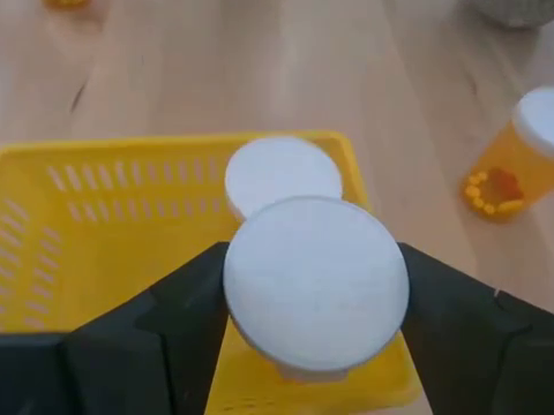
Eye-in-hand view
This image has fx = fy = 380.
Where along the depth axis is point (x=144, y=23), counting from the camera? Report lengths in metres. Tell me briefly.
Relative to the camera, point (x=144, y=23) sits at a depth of 0.281 m.

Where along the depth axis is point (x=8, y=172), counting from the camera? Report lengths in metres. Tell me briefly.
Relative to the camera, point (x=8, y=172) sits at a depth of 0.146 m.

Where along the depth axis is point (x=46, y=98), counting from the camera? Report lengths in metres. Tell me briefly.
Relative to the camera, point (x=46, y=98) sits at a depth of 0.232 m.

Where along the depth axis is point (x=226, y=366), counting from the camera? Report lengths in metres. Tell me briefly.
Relative to the camera, point (x=226, y=366) sits at a depth of 0.158 m.

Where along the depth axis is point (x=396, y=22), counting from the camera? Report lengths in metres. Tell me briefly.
Relative to the camera, point (x=396, y=22) sits at a depth of 0.314 m.

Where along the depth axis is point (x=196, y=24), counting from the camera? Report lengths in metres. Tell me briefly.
Relative to the camera, point (x=196, y=24) sits at a depth of 0.286 m.

